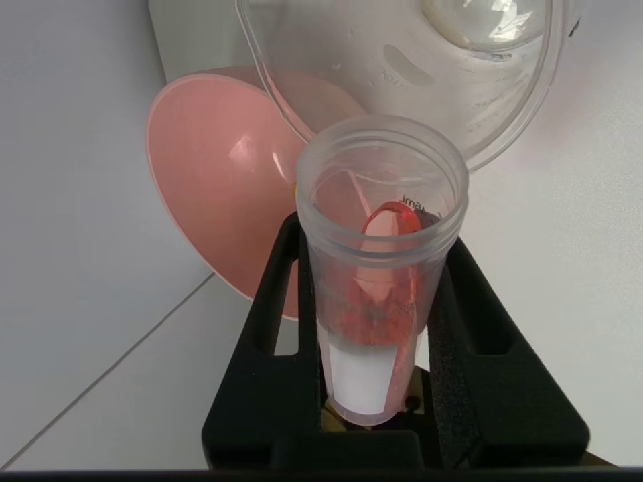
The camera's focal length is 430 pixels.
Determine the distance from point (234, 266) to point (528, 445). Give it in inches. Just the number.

9.5

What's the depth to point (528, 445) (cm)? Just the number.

6.2

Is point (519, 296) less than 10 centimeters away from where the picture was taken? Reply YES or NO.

NO

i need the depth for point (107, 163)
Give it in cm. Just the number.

29.7

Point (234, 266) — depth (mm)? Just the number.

285

